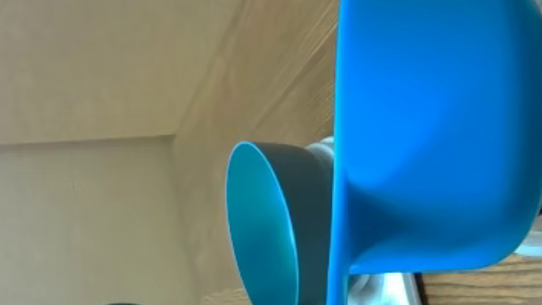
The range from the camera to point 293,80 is 57 centimetres.
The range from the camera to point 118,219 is 105 centimetres.
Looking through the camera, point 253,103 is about 70 centimetres away.
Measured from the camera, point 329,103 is 50 centimetres away.
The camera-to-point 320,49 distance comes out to 51 centimetres.
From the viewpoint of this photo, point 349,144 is 9 centimetres away.
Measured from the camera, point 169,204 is 111 centimetres away.
